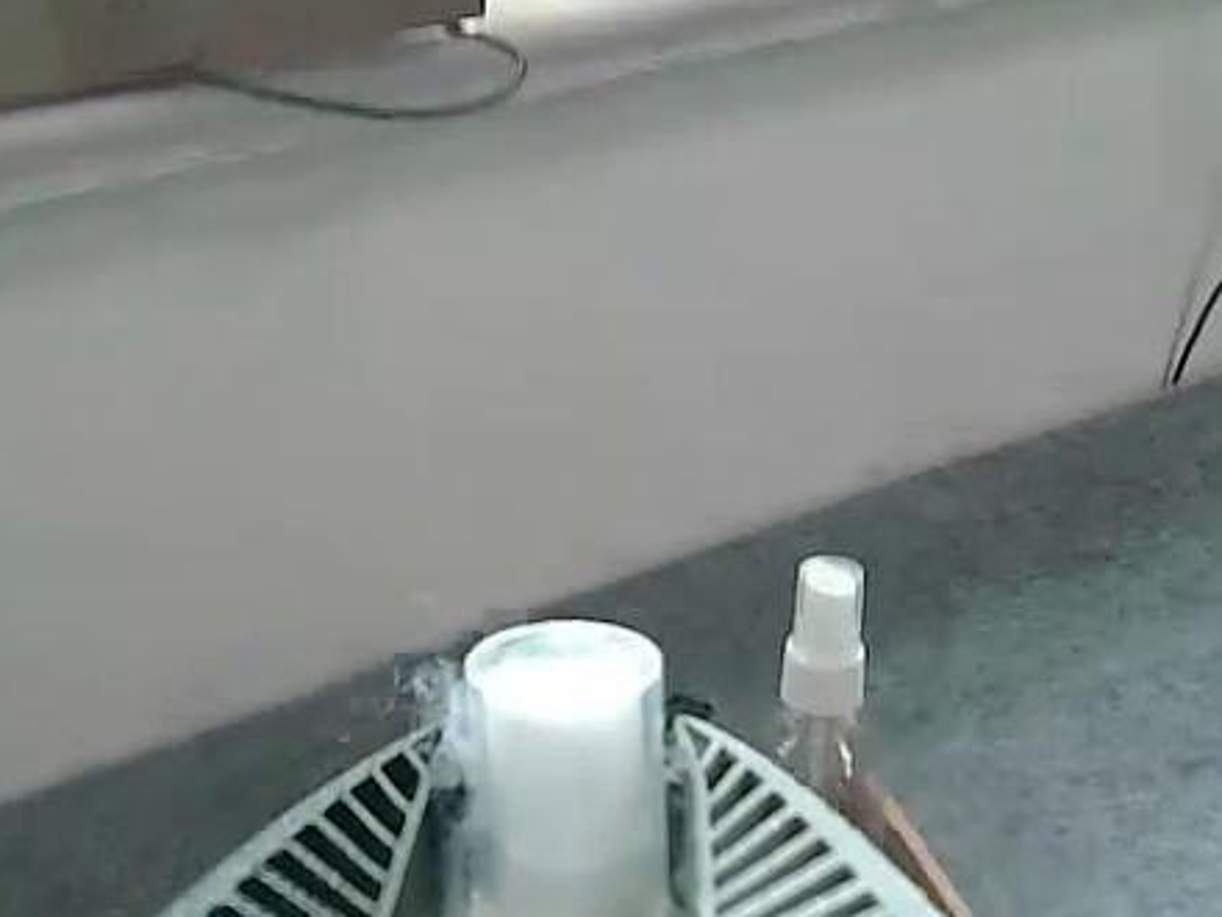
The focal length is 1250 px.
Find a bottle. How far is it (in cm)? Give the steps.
Position in the image: (826, 654)
Endpoints: (783, 706), (863, 698)
Apparent size = sqrt((863 - 783)^2 + (706 - 698)^2) = 80 px
Actual size: about 2.2 cm
Distance = focal length * actual size / apparent size = 1250 * 2.2 / 80 = 34.4 cm
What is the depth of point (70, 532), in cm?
46.1
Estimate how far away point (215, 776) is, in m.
0.507
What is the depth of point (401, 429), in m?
0.501
